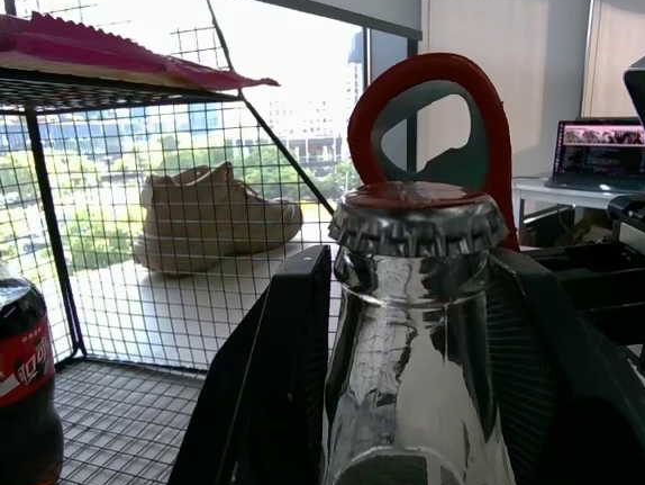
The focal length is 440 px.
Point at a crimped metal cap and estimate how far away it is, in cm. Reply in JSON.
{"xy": [385, 218], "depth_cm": 7.4}
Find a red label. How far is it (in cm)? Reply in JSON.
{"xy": [26, 353], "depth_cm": 19.8}
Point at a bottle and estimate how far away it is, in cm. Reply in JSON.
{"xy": [396, 288], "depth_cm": 7.7}
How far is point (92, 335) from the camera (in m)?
0.382
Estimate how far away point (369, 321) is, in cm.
8.0
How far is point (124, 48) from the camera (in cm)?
16.1
